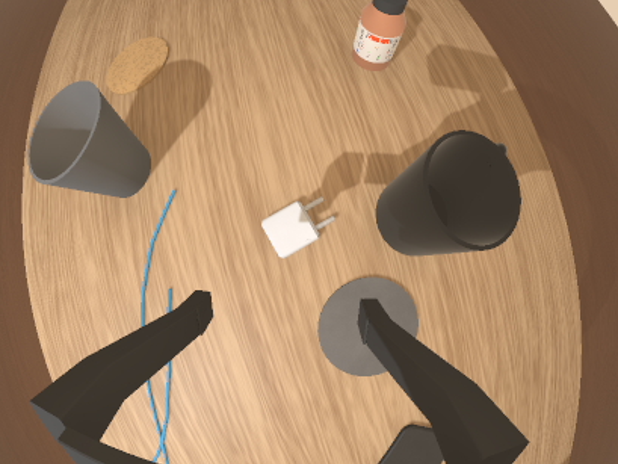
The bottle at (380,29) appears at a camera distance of 7.9 inches.
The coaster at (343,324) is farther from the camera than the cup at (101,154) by 2.8 inches.
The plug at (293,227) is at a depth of 9.1 inches.
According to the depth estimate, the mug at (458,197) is 8.7 inches from the camera.
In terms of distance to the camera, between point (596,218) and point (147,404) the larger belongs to point (596,218).
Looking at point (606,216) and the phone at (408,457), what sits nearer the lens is the phone at (408,457).
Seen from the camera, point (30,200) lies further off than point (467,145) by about 3.0 inches.
